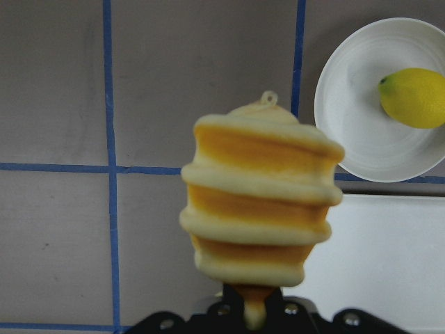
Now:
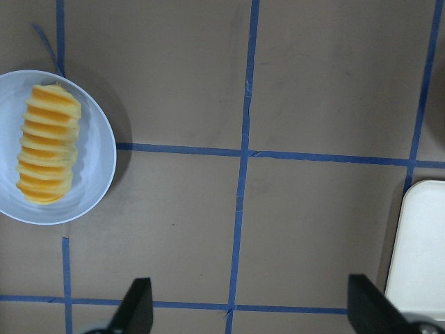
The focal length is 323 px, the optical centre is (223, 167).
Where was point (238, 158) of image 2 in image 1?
[107, 174]
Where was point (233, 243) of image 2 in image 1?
[112, 263]
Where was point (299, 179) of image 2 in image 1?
[173, 194]
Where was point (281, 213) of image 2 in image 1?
[159, 230]
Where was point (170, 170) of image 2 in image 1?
[36, 189]
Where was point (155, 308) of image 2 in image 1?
[37, 330]
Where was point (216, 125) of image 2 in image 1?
[80, 141]
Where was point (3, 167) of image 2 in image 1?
out of view
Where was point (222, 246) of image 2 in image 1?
[100, 266]
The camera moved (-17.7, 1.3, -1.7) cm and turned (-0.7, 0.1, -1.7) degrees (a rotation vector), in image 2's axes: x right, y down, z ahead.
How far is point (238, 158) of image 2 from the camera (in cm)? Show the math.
In image 1: (107, 174)
Lens distortion: small
Without the rotation = (107, 174) rotated by (0.7, -0.1, 1.7) degrees = (106, 167)
Parallax in x = 106 - 238 = -132 px
Pixels from centre = 106 - 223 = -117 px
Depth = (focal length × move right - pixels from centre × move ahead) / parallax = (323 × (-17.7) - (-117) × (-1.7)) / (-132) = (-5717.1 - 198.9) / (-132) = -5916 / (-132) = 44.8 cm
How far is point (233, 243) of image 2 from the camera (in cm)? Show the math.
In image 1: (112, 263)
Lens distortion: small
Without the rotation = (112, 263) rotated by (0.7, -0.1, 1.7) degrees = (109, 255)
Parallax in x = 109 - 233 = -124 px
Pixels from centre = 109 - 223 = -114 px
Depth = (focal length × move right - pixels from centre × move ahead) / parallax = (323 × (-17.7) - (-114) × (-1.7)) / (-124) = (-5717.1 - 193.8) / (-124) = -5910.9 / (-124) = 47.7 cm
